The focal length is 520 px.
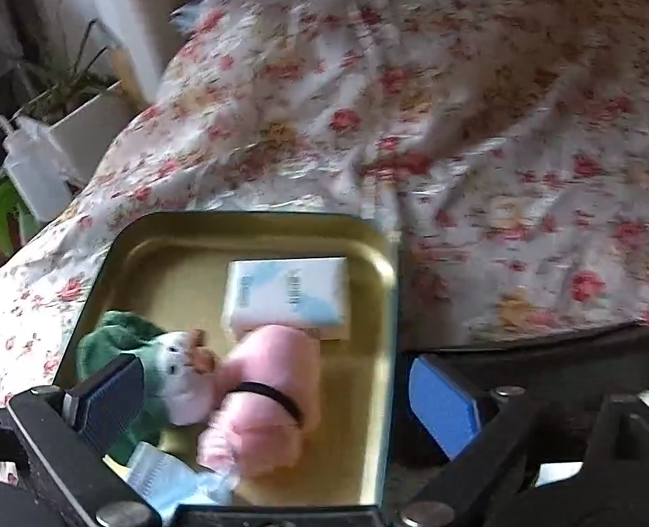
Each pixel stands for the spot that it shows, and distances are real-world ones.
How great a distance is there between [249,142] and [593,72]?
0.340 m

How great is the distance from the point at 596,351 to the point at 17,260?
0.457 metres

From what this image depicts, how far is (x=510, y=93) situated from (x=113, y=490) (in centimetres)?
43.7

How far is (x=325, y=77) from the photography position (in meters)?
0.401

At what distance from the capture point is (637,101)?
0.412 m

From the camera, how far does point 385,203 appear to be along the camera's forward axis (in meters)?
0.380

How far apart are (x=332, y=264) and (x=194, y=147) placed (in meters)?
0.187

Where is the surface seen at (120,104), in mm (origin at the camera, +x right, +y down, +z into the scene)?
(-259, -204, 603)

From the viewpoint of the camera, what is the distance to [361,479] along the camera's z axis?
10.63 inches

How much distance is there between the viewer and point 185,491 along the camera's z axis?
23.9 cm

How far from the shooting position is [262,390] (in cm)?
26.5

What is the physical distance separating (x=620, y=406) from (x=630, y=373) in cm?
19.8

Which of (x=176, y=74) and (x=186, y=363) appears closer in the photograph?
(x=186, y=363)

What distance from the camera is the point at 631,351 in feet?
0.811

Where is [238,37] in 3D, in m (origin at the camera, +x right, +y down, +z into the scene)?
(-0.071, -0.193, 0.408)

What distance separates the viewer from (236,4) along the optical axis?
1.383ft

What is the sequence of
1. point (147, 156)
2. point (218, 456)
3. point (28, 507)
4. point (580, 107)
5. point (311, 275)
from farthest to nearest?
point (147, 156) → point (580, 107) → point (311, 275) → point (218, 456) → point (28, 507)

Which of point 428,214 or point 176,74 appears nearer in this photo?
point 428,214

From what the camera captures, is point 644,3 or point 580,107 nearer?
point 580,107

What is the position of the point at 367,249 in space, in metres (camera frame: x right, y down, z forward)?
(0.030, -0.009, 0.354)

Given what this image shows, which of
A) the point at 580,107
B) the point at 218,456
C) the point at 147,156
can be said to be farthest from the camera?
the point at 147,156

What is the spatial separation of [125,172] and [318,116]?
7.85 inches

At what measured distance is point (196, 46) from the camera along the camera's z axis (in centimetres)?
43.2
